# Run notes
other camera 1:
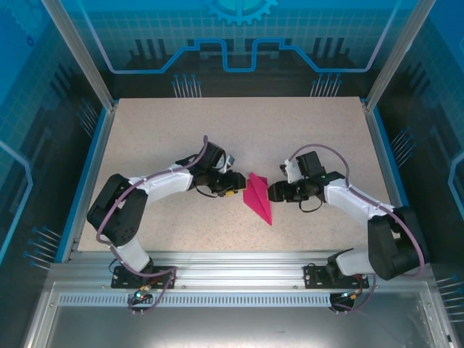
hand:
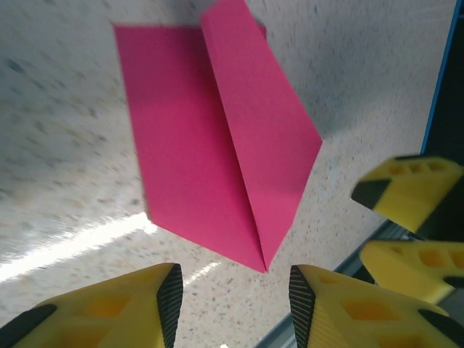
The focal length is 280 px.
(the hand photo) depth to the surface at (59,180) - 12 cm
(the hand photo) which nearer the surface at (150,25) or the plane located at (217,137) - the surface at (150,25)
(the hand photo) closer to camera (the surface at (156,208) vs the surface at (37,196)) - the surface at (37,196)
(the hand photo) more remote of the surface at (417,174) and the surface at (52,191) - the surface at (417,174)
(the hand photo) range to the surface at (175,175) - 16 cm
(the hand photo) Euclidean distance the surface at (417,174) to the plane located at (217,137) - 13 cm
